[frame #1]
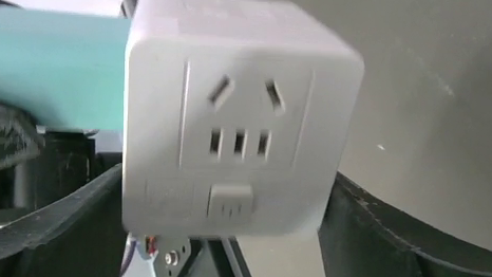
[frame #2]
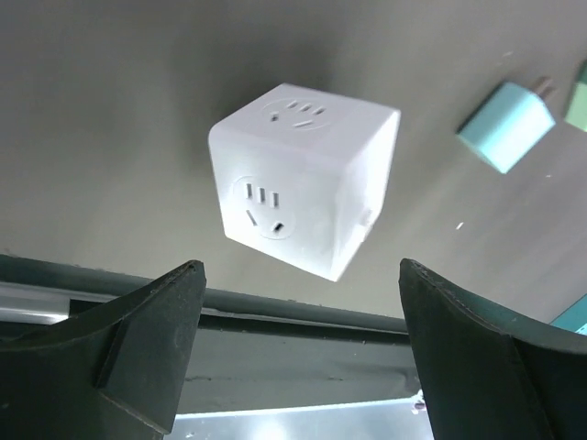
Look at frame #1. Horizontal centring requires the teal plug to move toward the right.
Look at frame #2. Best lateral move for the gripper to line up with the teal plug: right.
